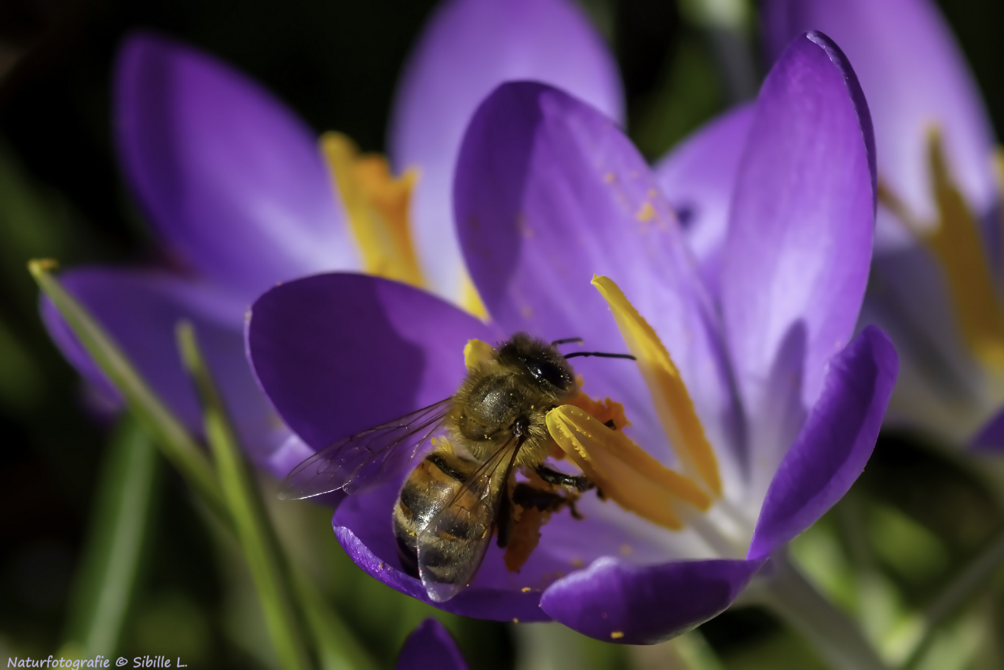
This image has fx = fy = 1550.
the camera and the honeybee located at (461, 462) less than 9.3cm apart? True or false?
true

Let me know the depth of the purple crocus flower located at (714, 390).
7.5cm

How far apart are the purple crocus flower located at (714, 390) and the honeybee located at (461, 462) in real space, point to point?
1.4cm

